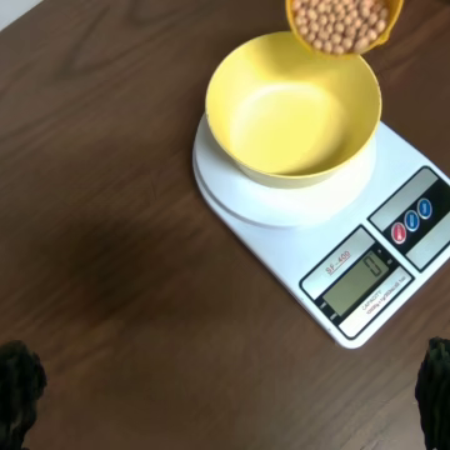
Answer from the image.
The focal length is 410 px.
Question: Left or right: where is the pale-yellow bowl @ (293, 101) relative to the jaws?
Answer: right

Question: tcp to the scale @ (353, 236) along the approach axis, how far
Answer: 0.199m

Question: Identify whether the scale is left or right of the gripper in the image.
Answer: right

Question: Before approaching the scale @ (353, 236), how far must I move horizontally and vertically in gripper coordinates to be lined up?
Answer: right 0.090m; down 0.070m

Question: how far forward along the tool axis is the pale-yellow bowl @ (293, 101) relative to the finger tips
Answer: 0.263m

